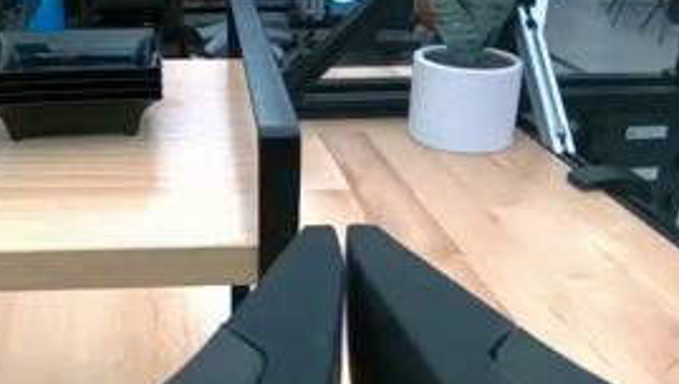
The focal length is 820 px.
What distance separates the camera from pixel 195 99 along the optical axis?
1.120ft

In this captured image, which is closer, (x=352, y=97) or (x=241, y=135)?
(x=241, y=135)

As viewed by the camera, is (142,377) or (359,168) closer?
(142,377)

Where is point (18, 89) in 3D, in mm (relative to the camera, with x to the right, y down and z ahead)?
(-119, -38, 292)

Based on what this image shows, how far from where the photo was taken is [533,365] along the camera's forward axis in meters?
0.070

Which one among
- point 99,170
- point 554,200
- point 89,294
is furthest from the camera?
point 554,200

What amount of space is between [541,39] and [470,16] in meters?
0.078

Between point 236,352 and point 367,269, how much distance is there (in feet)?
0.081

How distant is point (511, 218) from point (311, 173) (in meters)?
0.158

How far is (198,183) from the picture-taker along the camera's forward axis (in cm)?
25.6

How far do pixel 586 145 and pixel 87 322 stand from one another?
54.3 centimetres

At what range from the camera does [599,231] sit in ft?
1.939

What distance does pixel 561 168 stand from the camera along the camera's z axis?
0.704 m

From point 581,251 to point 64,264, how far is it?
1.349ft

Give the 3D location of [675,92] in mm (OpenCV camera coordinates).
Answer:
(340, -103, 854)

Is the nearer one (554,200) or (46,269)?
(46,269)

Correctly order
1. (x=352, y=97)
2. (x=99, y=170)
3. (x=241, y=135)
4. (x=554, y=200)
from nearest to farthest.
(x=99, y=170)
(x=241, y=135)
(x=554, y=200)
(x=352, y=97)

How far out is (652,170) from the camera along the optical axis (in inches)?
34.55

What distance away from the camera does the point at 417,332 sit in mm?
77

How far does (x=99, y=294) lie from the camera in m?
0.484

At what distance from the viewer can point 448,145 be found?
0.711 metres

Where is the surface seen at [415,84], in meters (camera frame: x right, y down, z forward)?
(0.065, -0.095, 0.720)

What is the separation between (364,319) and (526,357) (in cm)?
2.5
